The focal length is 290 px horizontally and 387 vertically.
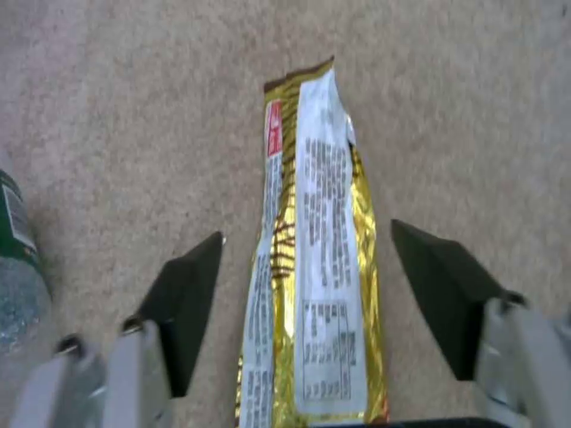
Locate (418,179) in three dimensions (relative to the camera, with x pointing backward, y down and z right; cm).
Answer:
(-16.7, -1.3, 7.6)

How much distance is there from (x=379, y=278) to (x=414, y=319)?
0.022 m

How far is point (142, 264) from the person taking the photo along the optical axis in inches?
6.48

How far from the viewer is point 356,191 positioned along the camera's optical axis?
5.97 inches

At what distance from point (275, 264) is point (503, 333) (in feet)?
0.294

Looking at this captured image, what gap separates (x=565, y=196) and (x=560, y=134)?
0.031 meters

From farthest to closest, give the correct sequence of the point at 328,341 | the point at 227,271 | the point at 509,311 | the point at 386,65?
the point at 386,65
the point at 227,271
the point at 328,341
the point at 509,311

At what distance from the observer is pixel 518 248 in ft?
0.496

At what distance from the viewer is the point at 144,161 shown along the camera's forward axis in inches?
7.28

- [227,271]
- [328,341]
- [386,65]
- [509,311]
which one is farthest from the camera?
[386,65]

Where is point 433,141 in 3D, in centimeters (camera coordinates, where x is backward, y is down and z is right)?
(-17.4, -3.1, 8.9)

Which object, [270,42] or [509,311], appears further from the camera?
[270,42]

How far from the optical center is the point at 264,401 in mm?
132

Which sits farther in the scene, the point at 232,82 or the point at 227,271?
the point at 232,82

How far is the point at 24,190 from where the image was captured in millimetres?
187

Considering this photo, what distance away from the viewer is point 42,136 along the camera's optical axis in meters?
0.198

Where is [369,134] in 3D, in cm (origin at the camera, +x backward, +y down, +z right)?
(-17.9, -3.5, 5.1)

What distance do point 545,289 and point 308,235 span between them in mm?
119

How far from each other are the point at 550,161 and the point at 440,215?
0.070 meters

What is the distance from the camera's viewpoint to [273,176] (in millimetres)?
164

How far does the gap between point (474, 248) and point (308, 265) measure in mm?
90

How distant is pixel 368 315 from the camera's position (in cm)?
13.7

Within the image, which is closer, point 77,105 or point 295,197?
point 295,197
